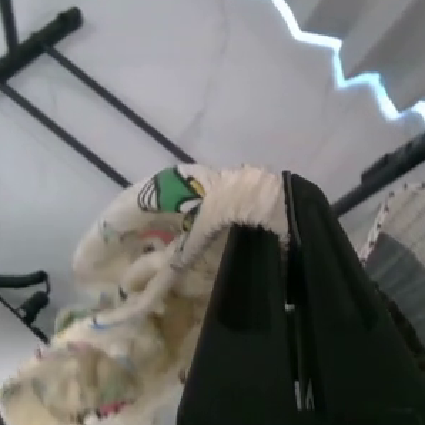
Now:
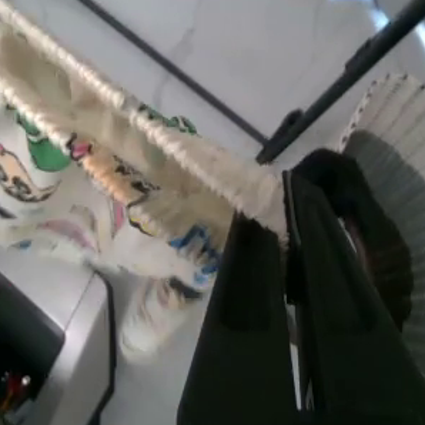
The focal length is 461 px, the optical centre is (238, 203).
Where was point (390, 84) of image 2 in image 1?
[407, 193]
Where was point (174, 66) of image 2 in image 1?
[183, 152]
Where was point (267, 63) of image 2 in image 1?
[276, 148]
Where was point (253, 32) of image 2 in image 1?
[262, 116]
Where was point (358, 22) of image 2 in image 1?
[367, 105]
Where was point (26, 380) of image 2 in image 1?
out of view
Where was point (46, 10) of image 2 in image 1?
[57, 97]
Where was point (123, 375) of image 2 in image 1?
out of view
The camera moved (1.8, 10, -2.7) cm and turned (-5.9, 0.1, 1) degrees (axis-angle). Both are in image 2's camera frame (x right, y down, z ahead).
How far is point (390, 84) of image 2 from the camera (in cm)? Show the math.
Same point in image 1: (407, 193)
Lens distortion: small
Without the rotation = (407, 193) rotated by (5.9, -0.1, -1) degrees = (407, 142)
Parallax in y = 142 − 84 = 58 px
Pixels from centre = 142 − 203 = -61 px
Depth = (focal length × move down − pixels from centre × move ahead) ÷ parallax = (461 × 10 − (-61) × (-2.7)) ÷ 58 = (4610 − 164.7) ÷ 58 = 4445.3 ÷ 58 = 76.6 cm
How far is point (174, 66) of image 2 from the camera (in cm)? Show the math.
Same point in image 1: (183, 152)
Lens distortion: small
Without the rotation = (183, 152) rotated by (5.9, -0.1, -1) degrees = (180, 104)
Parallax in y = 104 − 66 = 38 px
Pixels from centre = 104 − 203 = -99 px
Depth = (focal length × move down − pixels from centre × move ahead) ÷ parallax = (461 × 10 − (-99) × (-2.7)) ÷ 38 = (4610 − 267.3) ÷ 38 = 4342.7 ÷ 38 = 114.3 cm
